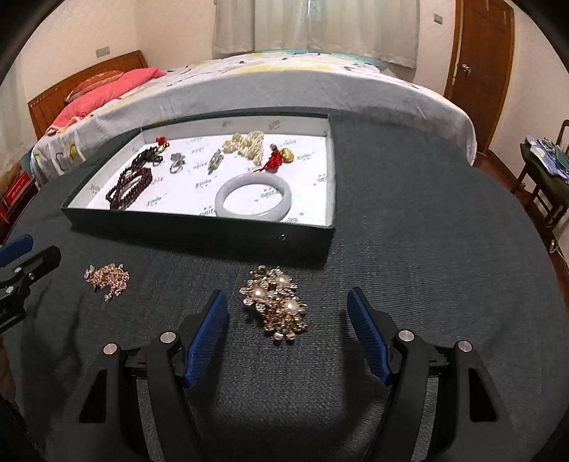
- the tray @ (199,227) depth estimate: 5.6 inches.
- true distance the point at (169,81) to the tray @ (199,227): 35.1 inches.
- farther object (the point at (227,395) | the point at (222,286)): The point at (222,286).
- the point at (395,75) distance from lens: 49.7 inches.
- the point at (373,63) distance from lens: 47.3 inches.
